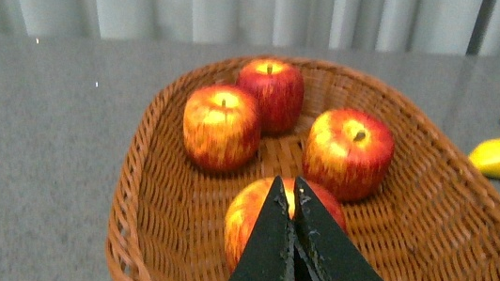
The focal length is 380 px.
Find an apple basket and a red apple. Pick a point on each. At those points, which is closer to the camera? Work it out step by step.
Apple basket: at (438, 233), depth: about 25.1 cm
Red apple: at (221, 118), depth: about 29.6 cm
Compare the depths: 25.1 < 29.6
Closer to the camera: apple basket
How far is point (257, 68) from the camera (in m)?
0.372
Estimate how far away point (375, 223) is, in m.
0.286
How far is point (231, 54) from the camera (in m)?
0.624
